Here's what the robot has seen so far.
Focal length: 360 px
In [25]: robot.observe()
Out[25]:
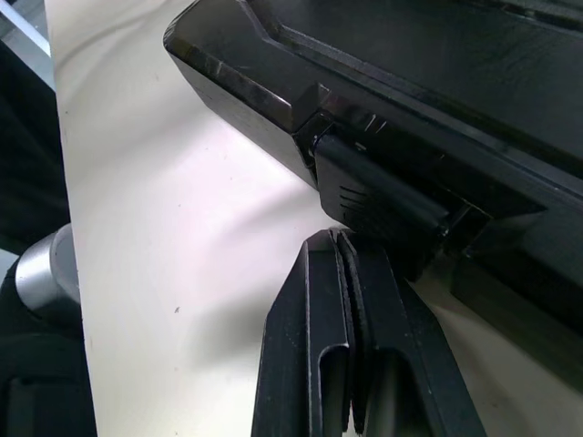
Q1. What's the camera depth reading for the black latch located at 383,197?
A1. 6.6 cm from the camera.

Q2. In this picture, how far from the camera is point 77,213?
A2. 13.8 cm.

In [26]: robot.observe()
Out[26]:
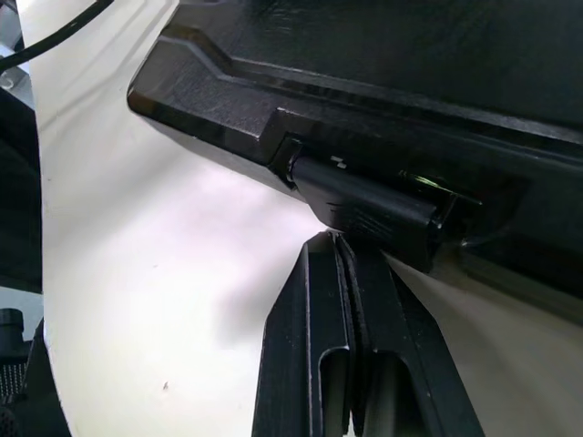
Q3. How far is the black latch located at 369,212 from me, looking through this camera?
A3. The depth is 6.8 cm.

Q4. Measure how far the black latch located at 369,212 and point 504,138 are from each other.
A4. About 2.5 cm, straight-line.

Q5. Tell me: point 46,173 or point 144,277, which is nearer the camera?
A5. Looks like point 144,277.

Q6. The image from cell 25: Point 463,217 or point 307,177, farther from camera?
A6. Point 307,177, I'd say.

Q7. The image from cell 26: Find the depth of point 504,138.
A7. Close to 5.8 cm.

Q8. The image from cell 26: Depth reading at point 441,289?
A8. Roughly 7.8 cm.

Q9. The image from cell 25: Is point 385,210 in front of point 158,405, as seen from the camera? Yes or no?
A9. yes

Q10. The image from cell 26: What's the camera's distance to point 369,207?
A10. It's 6.7 cm away.

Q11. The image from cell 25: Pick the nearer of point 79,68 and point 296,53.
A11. The closer one is point 296,53.

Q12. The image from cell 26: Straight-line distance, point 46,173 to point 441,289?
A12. My estimate is 19.2 cm.

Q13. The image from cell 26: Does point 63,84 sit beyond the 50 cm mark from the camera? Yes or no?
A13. no

